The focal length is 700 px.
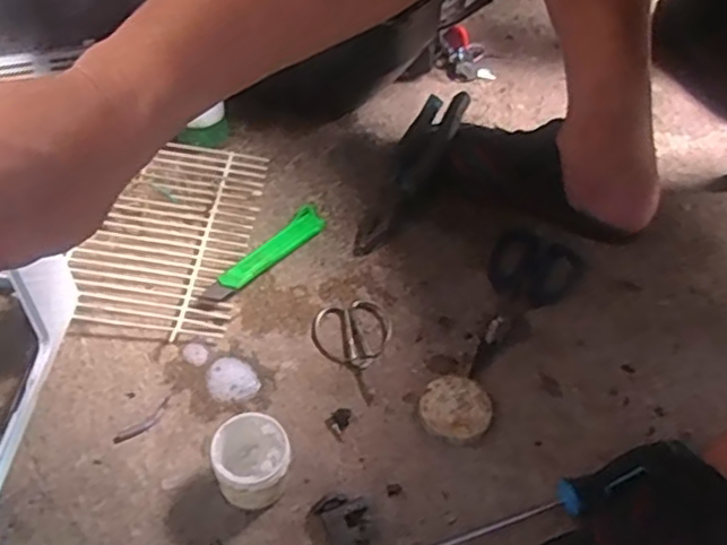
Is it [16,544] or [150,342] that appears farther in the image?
[150,342]

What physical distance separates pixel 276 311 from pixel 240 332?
0.039 metres

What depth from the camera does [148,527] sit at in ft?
1.656

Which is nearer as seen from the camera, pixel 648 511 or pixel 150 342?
pixel 648 511

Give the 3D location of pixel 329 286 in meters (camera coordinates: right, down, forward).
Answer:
(-0.032, 0.013, 0.656)

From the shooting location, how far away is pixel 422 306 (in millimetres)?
645

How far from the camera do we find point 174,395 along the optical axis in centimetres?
57.3

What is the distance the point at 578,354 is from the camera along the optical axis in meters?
0.620

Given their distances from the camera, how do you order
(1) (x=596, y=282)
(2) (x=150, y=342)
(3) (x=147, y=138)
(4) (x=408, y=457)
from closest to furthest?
(3) (x=147, y=138) < (4) (x=408, y=457) < (2) (x=150, y=342) < (1) (x=596, y=282)

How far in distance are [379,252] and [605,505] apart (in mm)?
306

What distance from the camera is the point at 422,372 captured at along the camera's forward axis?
59.9cm

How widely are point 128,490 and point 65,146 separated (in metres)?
0.336

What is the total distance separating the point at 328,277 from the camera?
2.179 feet

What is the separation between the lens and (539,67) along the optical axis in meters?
0.905

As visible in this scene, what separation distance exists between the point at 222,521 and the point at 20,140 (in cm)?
34.2

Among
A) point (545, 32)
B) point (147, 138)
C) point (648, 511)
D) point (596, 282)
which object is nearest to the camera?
point (147, 138)

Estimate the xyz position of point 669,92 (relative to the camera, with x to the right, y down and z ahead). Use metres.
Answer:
(0.382, -0.225, 0.875)

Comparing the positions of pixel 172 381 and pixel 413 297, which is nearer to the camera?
pixel 172 381

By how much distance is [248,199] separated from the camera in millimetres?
709

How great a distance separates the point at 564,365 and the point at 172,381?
0.336 meters

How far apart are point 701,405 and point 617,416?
7.6 centimetres

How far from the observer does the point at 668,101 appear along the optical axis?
86.9 centimetres

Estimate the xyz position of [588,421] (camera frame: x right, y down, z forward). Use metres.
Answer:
(0.186, 0.123, 0.579)
